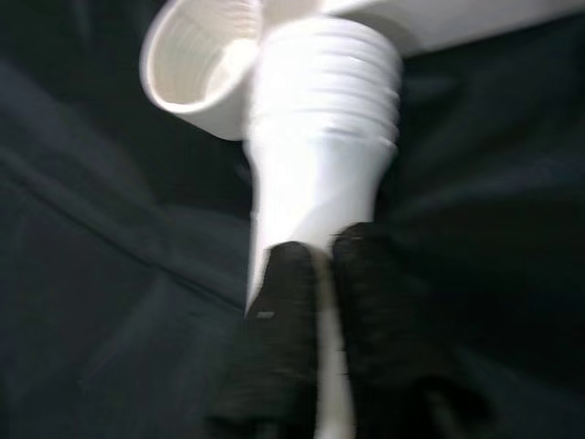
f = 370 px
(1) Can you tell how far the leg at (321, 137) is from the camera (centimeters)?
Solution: 10cm
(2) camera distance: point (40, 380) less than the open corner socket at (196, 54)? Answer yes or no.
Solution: no
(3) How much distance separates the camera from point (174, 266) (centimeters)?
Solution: 16cm
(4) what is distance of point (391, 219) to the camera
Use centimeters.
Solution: 12cm
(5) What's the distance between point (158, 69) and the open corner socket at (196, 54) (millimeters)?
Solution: 20mm
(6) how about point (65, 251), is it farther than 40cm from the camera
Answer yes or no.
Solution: no
